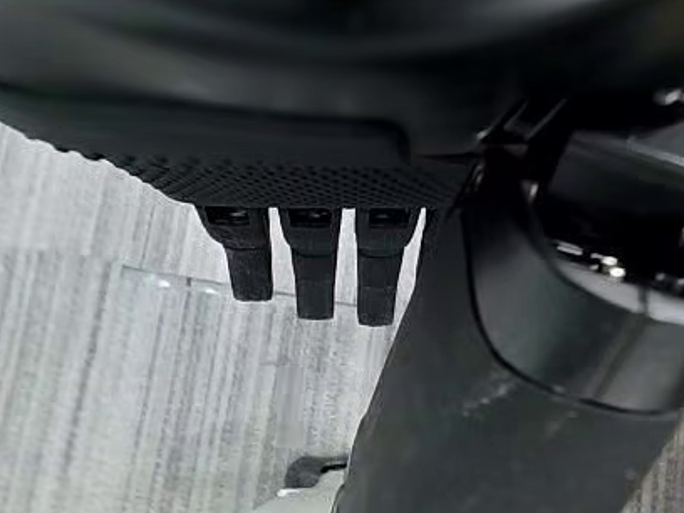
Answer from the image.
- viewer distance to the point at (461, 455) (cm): 5.6
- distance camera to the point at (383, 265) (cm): 15.7
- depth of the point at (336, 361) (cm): 61.3
